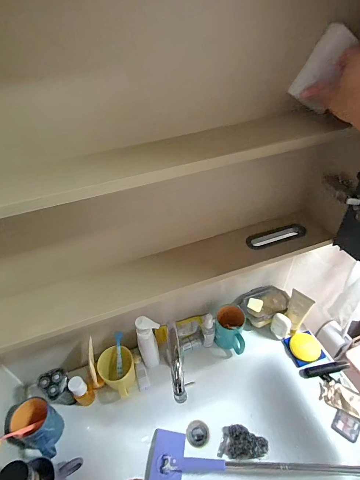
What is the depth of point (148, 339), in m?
0.67
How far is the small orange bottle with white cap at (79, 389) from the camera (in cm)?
68.2
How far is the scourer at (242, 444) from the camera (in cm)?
74.1
